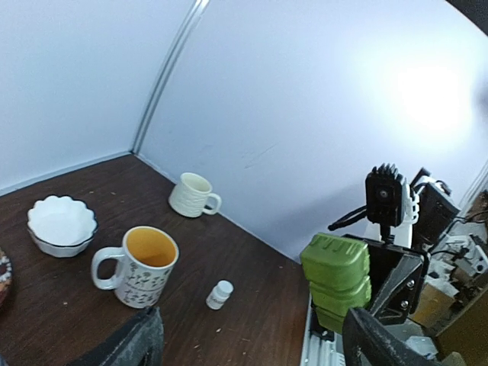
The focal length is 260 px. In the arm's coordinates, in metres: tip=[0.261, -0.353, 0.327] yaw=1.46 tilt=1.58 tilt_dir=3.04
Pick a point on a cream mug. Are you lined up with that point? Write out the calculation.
Cream mug: at (148, 255)
Going straight down, the gripper lands: below the image
Offset right in the image ≈ -0.079 m
Offset up in the image ≈ 0.264 m
Image right, in the arm's axes = (cos(yaw), sin(yaw)) = (cos(1.46), sin(1.46)) = (0.111, 0.994)
Image up, in the arm's axes = (-sin(yaw), cos(yaw)) = (-0.994, 0.111)
Move = offset right × image right + offset up × image up = -0.079 × (0.111, 0.994) + 0.264 × (-0.994, 0.111) = (-0.271, -0.049) m
Goal = tip + move = (0.261, -0.353) + (-0.271, -0.049) = (-0.010, -0.402) m
Length of the move = √((-0.271)² + (-0.049)²) = 0.275 m
Lined up (within 0.02 m)? 0.275 ≥ 0.02, so no
